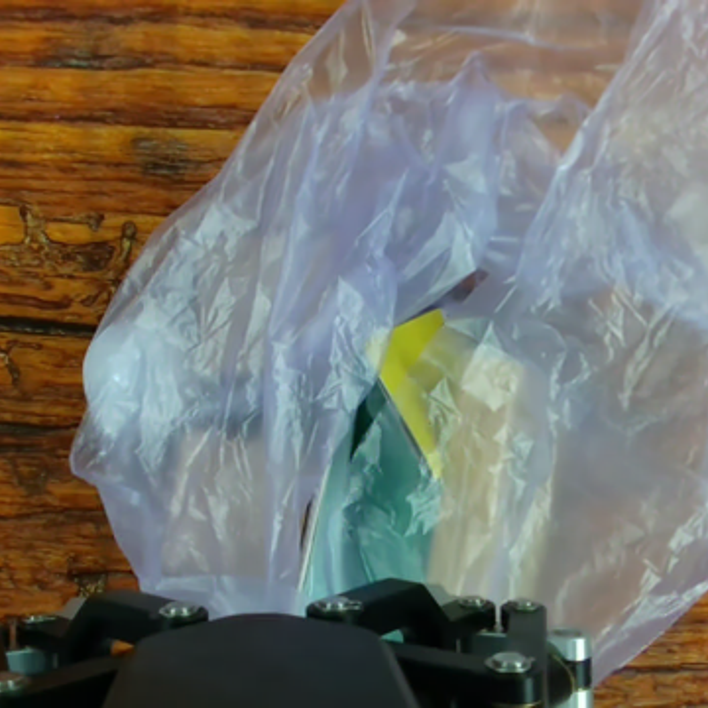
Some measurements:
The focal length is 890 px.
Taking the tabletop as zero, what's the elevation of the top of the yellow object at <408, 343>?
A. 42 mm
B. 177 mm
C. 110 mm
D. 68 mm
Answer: C.
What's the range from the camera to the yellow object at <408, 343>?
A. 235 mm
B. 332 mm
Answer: B.
